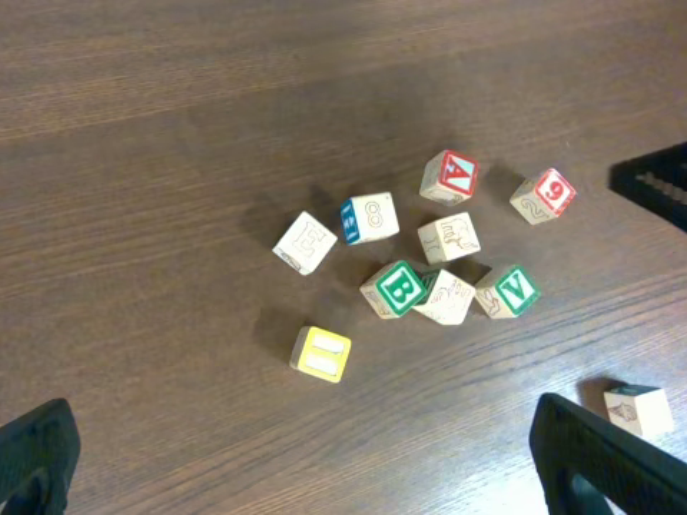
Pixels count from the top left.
- Which direction, right or left, would a robot push the pale block at (308, 241) to get it to the red-and-white cube at (543, 195)?
- Right.
- Given that the green-marked cube at (394, 291) won't move, must the red-and-white cube at (543, 195) go left or right to reach it?
- Left.
- From the camera's view, is my hand to the left of the yellow-faced cube at (324, 348)? True or false?
- True.
- In this photo, which way must the red-and-white cube at (543, 195) travel vertically to reach the green-marked cube at (394, 291): up or down?
- Down.
